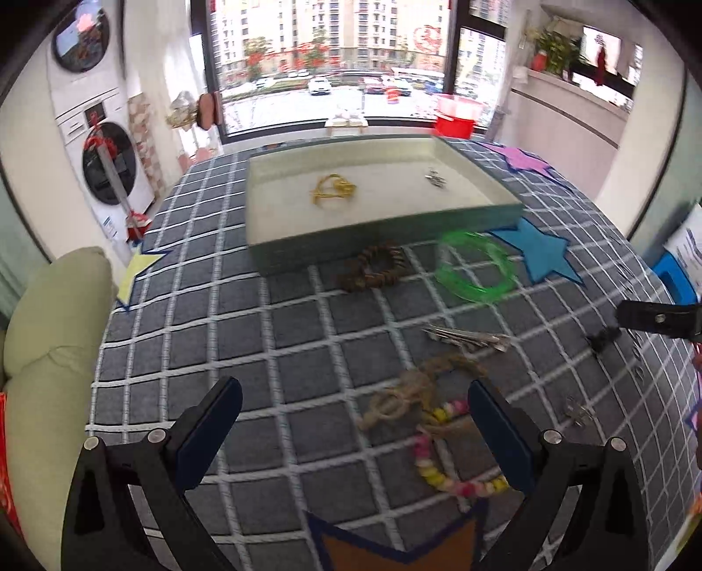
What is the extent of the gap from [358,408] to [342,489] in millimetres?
50

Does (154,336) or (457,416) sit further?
(154,336)

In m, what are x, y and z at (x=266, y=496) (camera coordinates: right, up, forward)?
(-0.049, -0.109, 0.116)

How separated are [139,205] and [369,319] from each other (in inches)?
69.37

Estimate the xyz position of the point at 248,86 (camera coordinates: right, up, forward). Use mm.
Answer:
(-746, 1518, 1367)

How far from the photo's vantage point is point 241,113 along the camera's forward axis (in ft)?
4.981

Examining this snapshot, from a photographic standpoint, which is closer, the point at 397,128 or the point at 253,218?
the point at 253,218

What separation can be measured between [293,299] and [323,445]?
109 mm

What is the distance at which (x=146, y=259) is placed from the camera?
0.235m

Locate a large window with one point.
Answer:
(334, 62)

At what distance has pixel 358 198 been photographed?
0.284 m

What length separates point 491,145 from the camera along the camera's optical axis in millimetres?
454

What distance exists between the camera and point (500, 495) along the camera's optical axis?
0.370 feet

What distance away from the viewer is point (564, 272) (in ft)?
0.746

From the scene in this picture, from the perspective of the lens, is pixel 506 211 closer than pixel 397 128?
Yes

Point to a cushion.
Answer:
(53, 352)

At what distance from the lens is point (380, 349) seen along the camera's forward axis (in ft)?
0.580

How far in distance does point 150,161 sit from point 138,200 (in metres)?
0.292

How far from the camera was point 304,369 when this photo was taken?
167 millimetres

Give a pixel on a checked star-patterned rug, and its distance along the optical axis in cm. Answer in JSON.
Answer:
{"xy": [272, 316], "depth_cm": 19.2}
